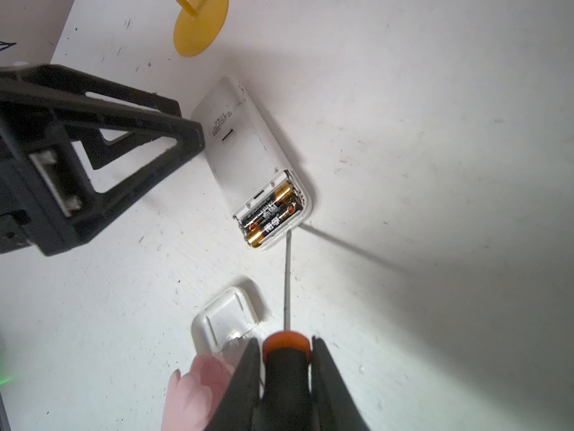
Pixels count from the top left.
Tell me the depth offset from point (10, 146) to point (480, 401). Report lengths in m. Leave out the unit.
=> 0.021
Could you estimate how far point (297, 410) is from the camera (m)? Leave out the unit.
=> 0.069
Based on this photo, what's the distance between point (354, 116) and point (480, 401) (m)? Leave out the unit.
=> 0.152
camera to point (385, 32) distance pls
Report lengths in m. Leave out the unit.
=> 0.155
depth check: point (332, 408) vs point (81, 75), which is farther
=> point (81, 75)
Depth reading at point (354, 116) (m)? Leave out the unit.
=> 0.156
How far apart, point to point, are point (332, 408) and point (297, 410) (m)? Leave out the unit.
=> 0.012
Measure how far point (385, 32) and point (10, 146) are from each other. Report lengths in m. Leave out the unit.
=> 0.199
